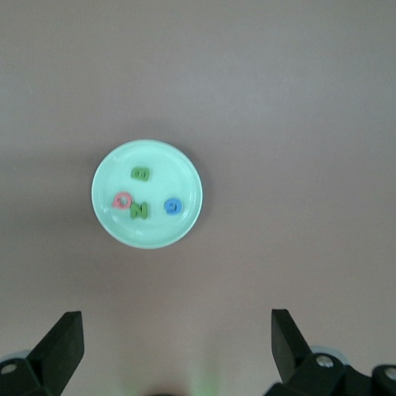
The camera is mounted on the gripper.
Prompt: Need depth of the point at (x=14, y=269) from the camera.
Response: Looks like 62.3 cm.

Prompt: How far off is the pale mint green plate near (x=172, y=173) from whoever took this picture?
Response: Roughly 58.8 cm.

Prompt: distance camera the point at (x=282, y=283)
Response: That's 65.4 cm.

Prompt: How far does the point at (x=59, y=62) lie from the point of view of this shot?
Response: Maybe 53.9 cm.

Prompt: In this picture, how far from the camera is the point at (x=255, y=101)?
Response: Somewhere near 56.7 cm.

